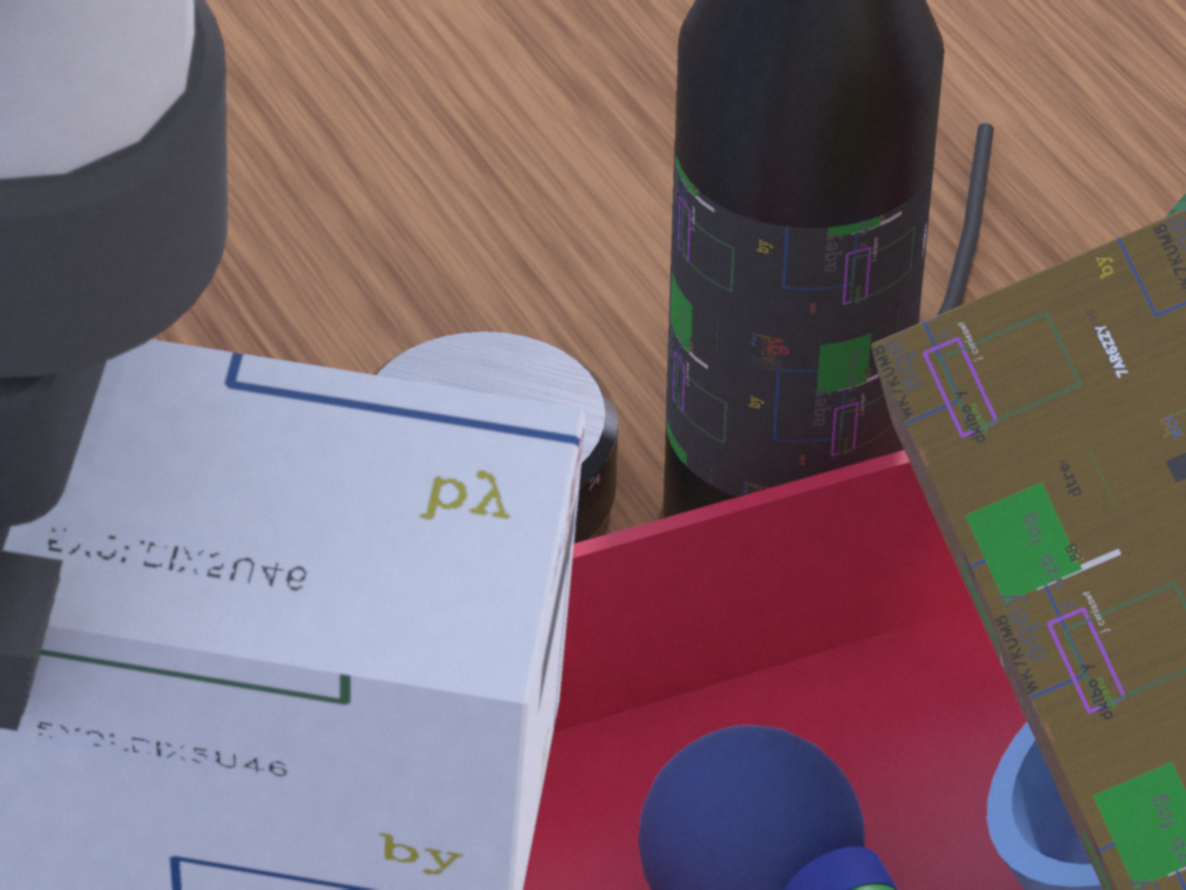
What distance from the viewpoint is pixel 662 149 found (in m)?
1.28

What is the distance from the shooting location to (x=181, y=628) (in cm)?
58.1

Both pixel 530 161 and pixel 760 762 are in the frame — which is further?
pixel 530 161

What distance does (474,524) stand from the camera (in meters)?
0.60

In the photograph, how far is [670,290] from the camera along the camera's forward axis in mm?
1077

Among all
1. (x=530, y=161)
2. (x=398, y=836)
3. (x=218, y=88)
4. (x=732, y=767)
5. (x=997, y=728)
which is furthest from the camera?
(x=530, y=161)

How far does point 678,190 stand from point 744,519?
0.10 metres

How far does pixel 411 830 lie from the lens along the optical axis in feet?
2.01

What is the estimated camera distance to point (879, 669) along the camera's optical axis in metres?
1.09

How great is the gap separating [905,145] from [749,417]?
106mm

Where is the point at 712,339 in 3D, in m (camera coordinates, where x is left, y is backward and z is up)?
(-0.035, -1.057, 0.031)

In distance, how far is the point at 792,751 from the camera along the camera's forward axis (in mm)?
985

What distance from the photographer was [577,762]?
106.2 cm

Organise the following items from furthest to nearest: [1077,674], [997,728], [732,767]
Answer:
[997,728] > [732,767] > [1077,674]

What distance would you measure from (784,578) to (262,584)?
49.2 centimetres

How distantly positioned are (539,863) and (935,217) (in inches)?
12.89

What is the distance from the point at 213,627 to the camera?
0.58 m

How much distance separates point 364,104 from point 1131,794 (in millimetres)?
514

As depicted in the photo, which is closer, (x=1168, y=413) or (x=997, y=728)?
(x=1168, y=413)

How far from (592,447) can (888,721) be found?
0.419 feet

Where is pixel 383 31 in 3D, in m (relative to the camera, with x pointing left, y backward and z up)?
(0.078, -1.329, 0.154)

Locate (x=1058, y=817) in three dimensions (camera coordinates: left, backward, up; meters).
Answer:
(-0.132, -1.014, -0.106)
